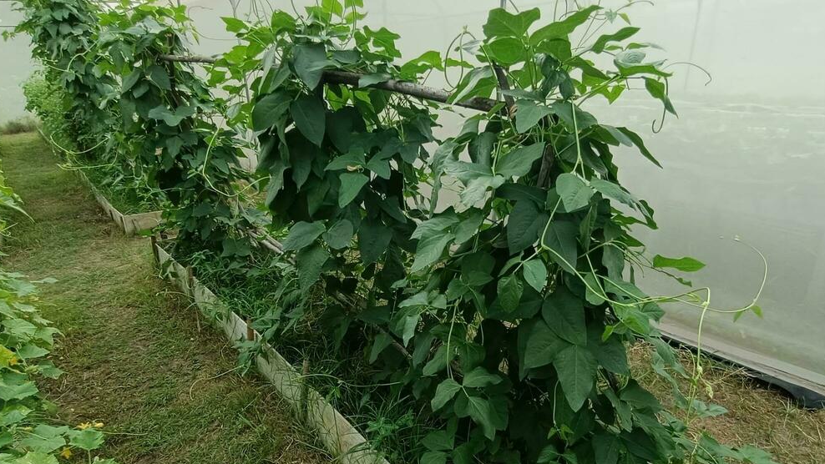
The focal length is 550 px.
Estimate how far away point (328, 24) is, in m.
3.15
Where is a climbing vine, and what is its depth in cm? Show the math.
Position in the image: (336, 143)
Edges: (306, 9), (372, 300)
Span in pixels = √((372 - 306)² + (300 - 9)²) = 298 px
Real span ≈ 178.1 cm
Depth = focal length × real span / span in pixels = 550 × 178.1 / 298 = 328.7 cm
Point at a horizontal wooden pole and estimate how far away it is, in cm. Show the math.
Position in the image: (379, 84)
Edges: (163, 55), (503, 103)
Span in pixels = √((503 - 163)² + (103 - 55)²) = 343 px
Real span ≈ 174.4 cm
Depth = focal length × real span / span in pixels = 550 × 174.4 / 343 = 279.7 cm
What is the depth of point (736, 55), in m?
4.08
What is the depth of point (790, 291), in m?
4.33
